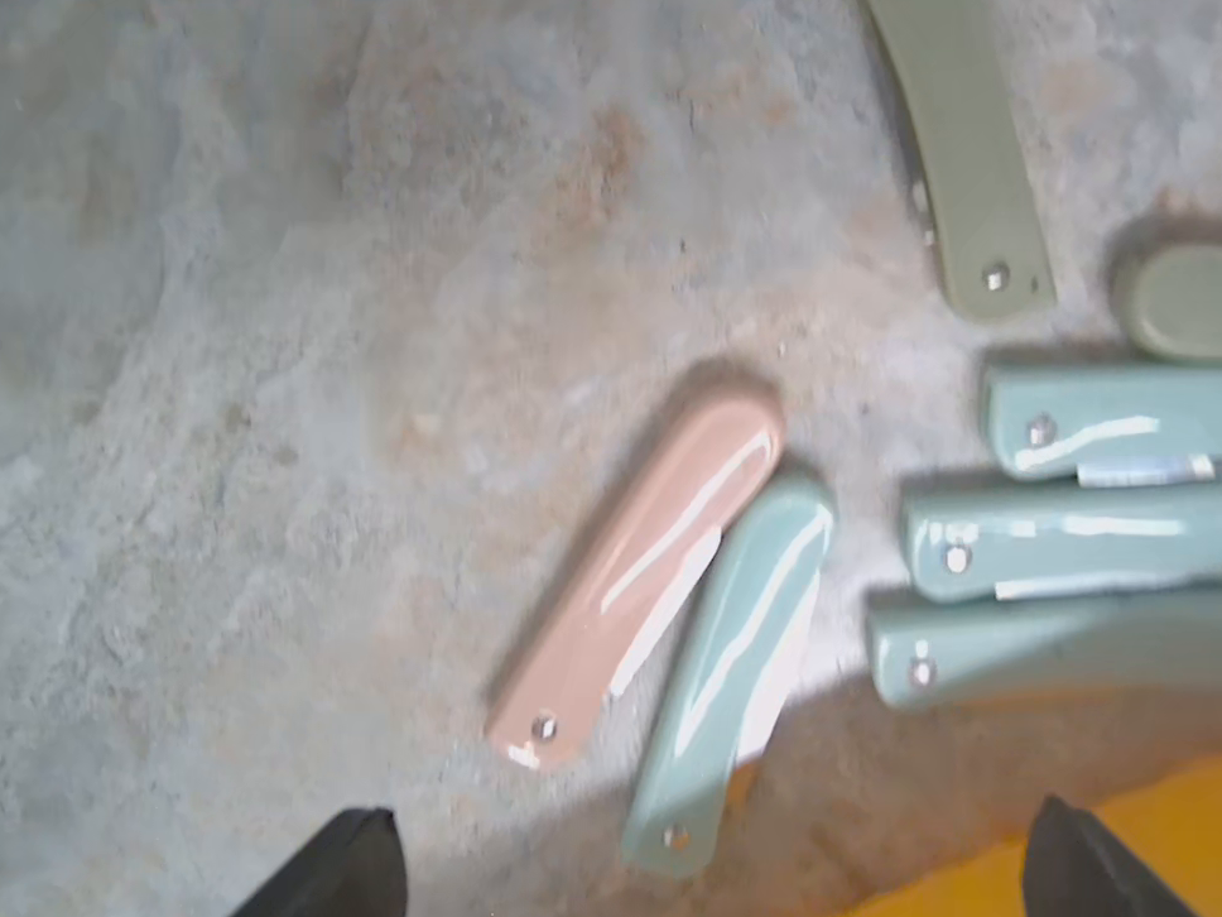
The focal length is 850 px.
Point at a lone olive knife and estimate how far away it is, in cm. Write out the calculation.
Pixel: (929, 49)
Endpoints: (883, 65), (992, 30)
Apparent size = sqrt((992 - 883)**2 + (65 - 30)**2) = 114 px
Real size ~ 2.2 cm
Depth = focal length * real size / apparent size = 850 * 2.2 / 114 = 16.4 cm
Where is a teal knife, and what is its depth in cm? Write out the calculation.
Pixel: (725, 666)
Endpoints: (665, 876), (803, 467)
Apparent size = sqrt((803 - 665)**2 + (876 - 467)**2) = 432 px
Real size ~ 9.8 cm
Depth = focal length * real size / apparent size = 850 * 9.8 / 432 = 19.3 cm
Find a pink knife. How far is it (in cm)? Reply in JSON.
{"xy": [640, 574], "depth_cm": 18.0}
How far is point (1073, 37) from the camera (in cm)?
16.8
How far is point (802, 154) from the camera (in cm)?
17.2
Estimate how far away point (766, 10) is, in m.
0.167
